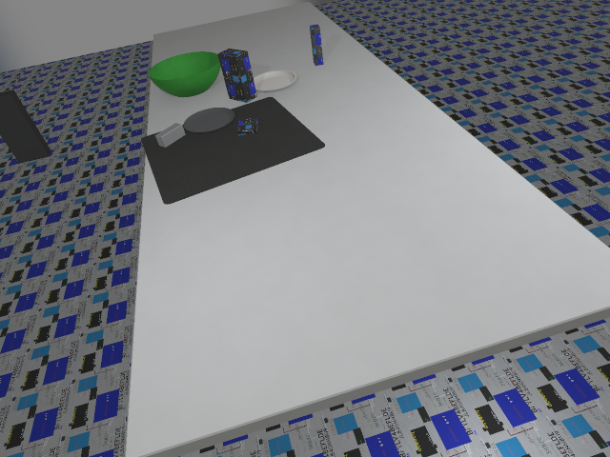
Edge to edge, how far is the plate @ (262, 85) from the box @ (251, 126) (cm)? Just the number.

15.5

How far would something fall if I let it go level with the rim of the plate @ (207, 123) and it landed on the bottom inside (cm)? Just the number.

0.7

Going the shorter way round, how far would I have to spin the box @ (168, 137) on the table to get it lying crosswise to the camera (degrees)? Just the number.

55

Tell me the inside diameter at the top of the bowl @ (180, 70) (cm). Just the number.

21.7

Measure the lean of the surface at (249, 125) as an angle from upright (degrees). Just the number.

89

